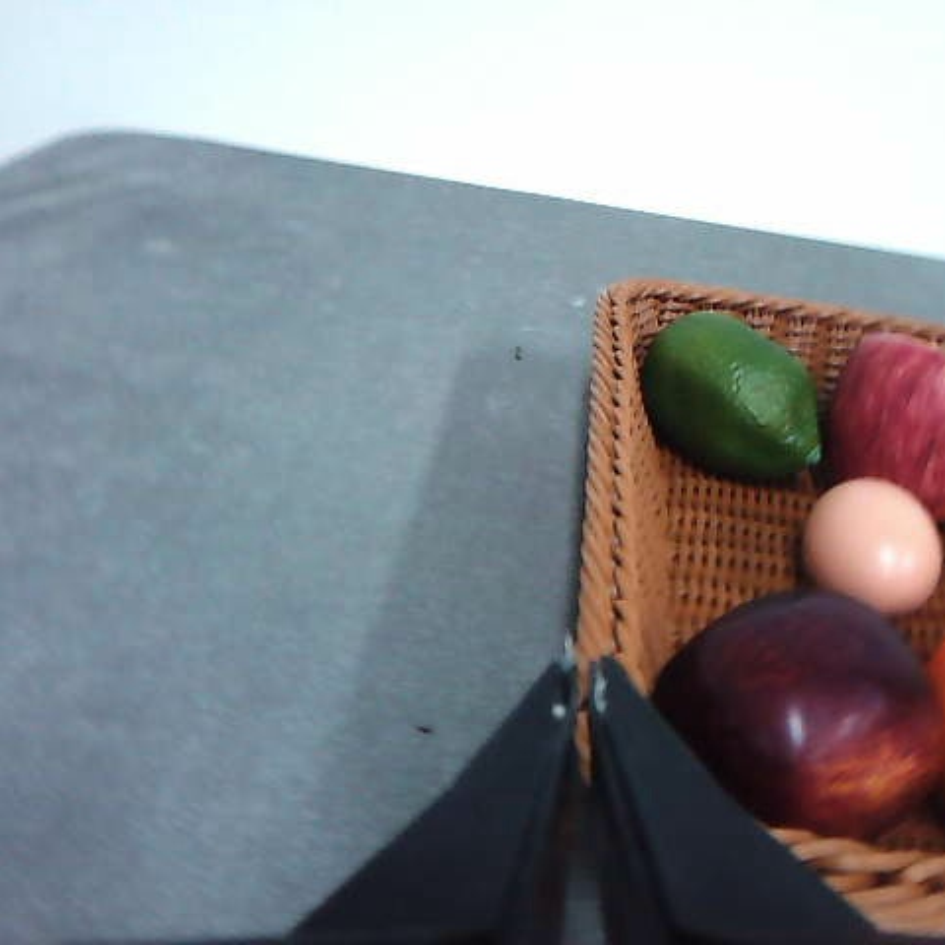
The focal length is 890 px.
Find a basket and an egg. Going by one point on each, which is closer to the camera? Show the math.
Basket: at (686, 542), depth ≈ 33.8 cm
Egg: at (873, 542), depth ≈ 29.1 cm
Depths: 29.1 < 33.8
Closer: egg
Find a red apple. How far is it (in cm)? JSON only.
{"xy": [926, 414], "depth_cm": 33.0}
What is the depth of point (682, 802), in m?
0.09
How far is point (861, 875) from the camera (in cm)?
16.7
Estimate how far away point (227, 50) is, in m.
0.65
